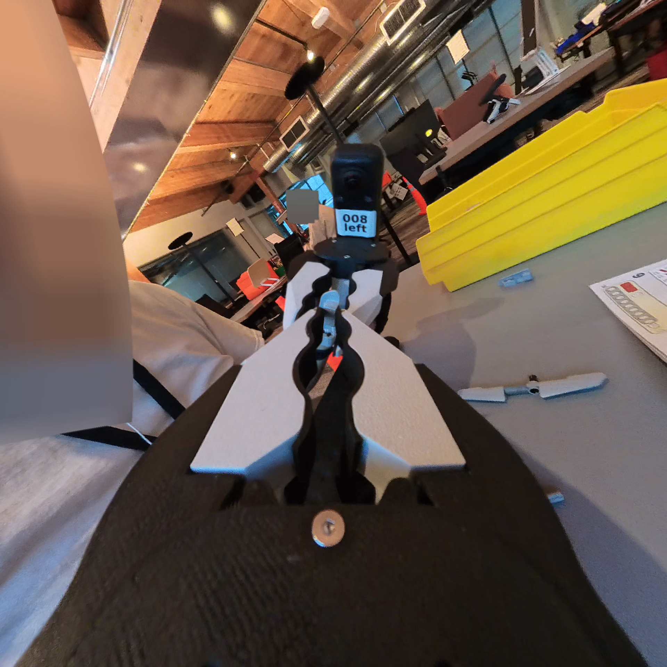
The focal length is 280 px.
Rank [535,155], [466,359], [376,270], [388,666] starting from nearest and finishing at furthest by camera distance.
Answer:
1. [388,666]
2. [376,270]
3. [466,359]
4. [535,155]

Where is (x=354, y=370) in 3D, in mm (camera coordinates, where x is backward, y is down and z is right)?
(-100, 13, 8)

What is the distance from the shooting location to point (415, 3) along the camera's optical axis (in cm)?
450.2

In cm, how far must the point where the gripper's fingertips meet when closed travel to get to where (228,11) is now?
333.2

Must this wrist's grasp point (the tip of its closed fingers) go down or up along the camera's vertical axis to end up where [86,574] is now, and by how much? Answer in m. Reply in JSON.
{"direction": "down", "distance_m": 0.054}

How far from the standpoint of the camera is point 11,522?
20.1 centimetres

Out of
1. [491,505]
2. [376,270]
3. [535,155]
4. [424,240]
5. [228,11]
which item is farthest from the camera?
[228,11]

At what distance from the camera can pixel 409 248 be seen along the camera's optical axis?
3.715 meters

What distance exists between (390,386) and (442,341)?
11.34 inches

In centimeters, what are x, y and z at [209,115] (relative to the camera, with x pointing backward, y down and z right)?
(-483.7, -376.8, -214.7)

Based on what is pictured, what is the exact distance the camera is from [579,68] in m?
1.075

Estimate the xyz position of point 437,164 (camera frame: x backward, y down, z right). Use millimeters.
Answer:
(-1398, -844, 520)

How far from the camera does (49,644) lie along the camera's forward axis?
41 millimetres

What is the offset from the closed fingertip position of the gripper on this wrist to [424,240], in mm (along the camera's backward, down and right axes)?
(-239, -117, 129)

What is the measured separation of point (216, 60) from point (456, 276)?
128.82 inches

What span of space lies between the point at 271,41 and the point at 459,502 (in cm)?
622.7

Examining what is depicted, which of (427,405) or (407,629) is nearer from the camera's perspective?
(407,629)

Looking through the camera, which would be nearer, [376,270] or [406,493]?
[406,493]

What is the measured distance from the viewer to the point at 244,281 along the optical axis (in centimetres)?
323.1

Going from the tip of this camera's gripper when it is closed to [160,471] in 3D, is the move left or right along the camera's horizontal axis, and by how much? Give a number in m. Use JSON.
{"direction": "left", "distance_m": 0.037}

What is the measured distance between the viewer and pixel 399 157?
6.308 feet

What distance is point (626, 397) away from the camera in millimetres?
178

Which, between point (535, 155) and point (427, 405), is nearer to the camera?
point (427, 405)

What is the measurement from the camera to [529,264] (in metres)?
0.366

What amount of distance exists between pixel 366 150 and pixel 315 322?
17.9 cm

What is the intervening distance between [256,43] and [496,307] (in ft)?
19.140

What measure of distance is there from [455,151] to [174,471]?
181.4 centimetres
